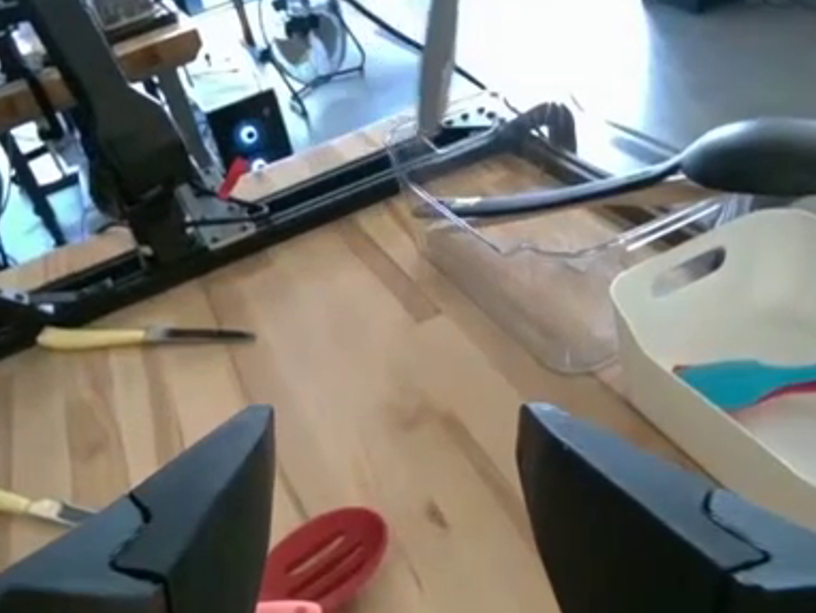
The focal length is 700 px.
the blue-handled utensil at (744, 381) forward separation from fingertips along the approach axis:
0.258 metres
TCP lateral offset to the blue-handled utensil at (744, 381):
right 0.214 metres
the red spoon at (327, 558) side-to-side offset from the jaws:
left 0.020 metres
remaining stroke from the fingertips to the red spoon at (327, 558):
0.220 metres
